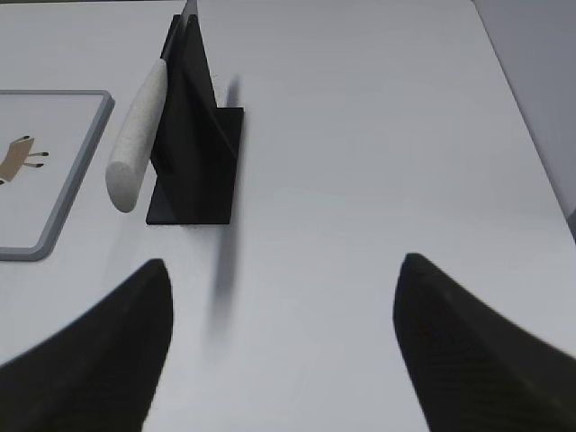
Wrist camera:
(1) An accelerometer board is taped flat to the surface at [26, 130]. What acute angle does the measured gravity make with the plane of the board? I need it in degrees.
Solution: 89
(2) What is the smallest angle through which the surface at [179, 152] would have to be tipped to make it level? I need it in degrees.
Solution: 90
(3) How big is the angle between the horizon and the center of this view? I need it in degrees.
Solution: 56
